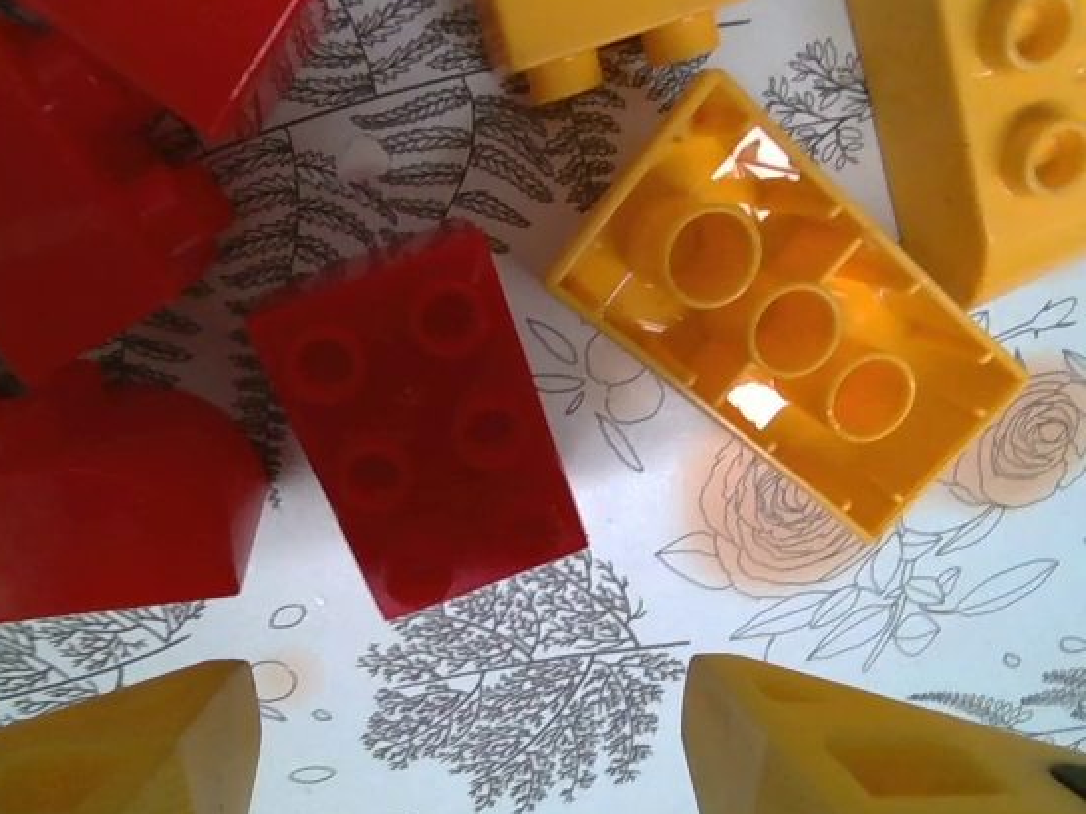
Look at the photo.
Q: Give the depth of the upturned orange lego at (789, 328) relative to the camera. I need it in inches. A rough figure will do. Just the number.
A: 4
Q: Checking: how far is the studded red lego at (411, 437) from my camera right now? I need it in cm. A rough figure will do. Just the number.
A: 10
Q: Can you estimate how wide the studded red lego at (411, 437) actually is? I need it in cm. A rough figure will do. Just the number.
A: 3
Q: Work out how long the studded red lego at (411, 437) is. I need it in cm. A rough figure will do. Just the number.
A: 5
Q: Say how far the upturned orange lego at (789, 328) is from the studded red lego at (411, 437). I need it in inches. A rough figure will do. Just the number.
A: 2
